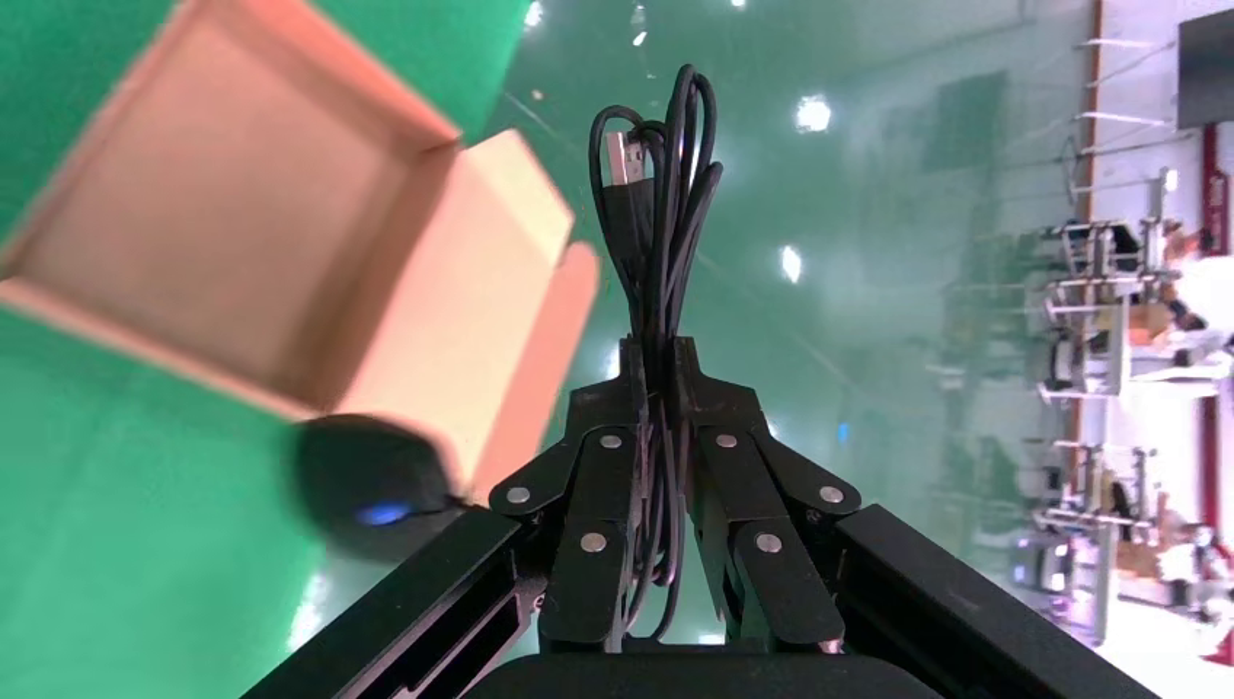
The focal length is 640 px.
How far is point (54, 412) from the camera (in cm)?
34.1
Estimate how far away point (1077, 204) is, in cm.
486.2
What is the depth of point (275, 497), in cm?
42.5
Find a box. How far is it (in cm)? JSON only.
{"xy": [271, 239], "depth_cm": 41.9}
